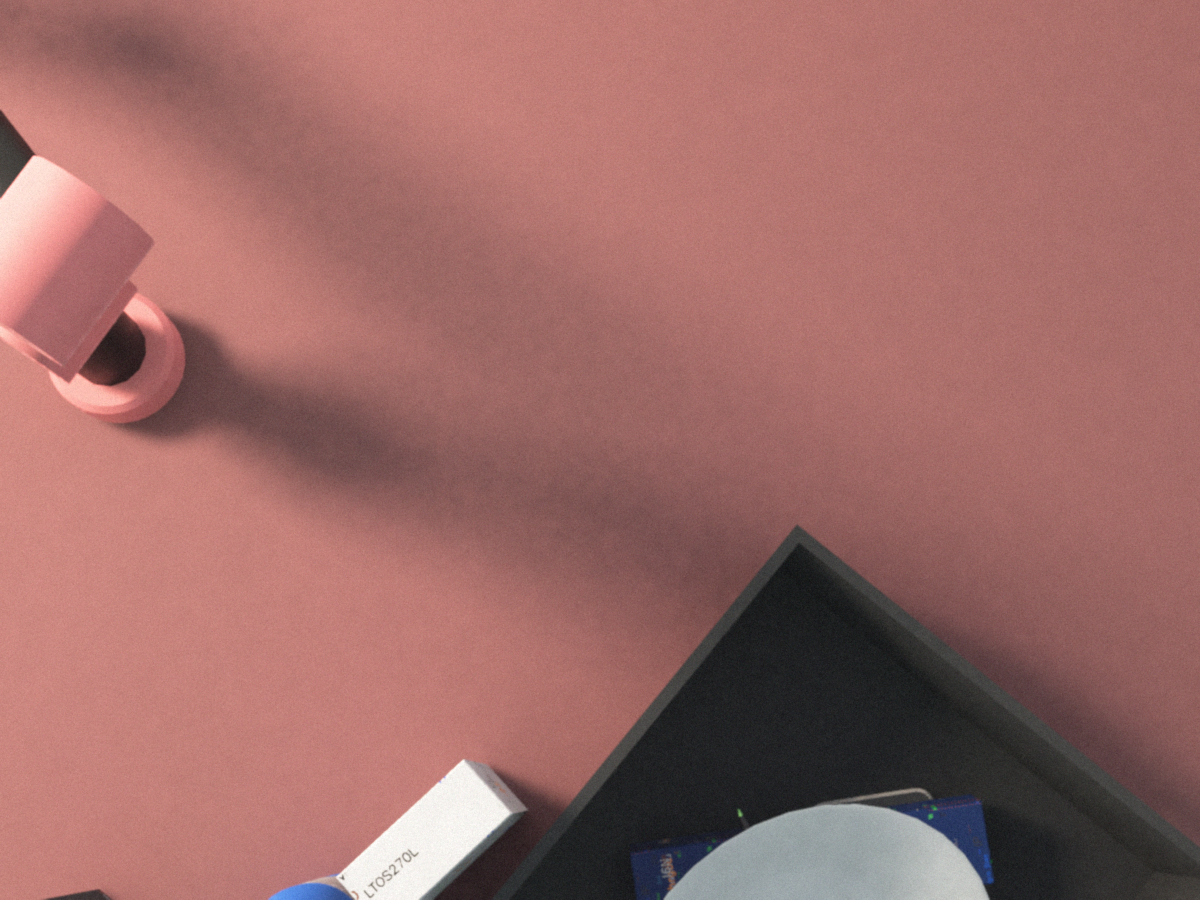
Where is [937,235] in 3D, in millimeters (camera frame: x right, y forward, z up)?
(216, 1132, 138)

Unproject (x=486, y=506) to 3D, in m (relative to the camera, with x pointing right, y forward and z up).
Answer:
(-0.071, 1.101, -0.035)

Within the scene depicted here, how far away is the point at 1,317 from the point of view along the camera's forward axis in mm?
712

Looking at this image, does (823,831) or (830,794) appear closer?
(823,831)

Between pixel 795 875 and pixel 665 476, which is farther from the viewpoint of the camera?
pixel 665 476

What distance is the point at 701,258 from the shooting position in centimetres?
113.0

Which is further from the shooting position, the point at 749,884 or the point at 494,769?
the point at 494,769

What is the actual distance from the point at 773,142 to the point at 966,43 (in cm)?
14.5

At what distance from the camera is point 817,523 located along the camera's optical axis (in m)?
1.097

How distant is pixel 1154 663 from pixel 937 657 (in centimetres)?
18.8

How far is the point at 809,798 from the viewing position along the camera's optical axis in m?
1.062

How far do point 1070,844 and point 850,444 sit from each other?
0.274m

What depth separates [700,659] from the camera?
37.88 inches

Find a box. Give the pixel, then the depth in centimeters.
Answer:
[436,837], 89.5 centimeters

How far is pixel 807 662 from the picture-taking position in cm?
107.8

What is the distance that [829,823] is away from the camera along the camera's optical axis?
92.0 centimetres

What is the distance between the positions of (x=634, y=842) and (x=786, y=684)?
13.2 cm

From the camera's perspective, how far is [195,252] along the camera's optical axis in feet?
3.719
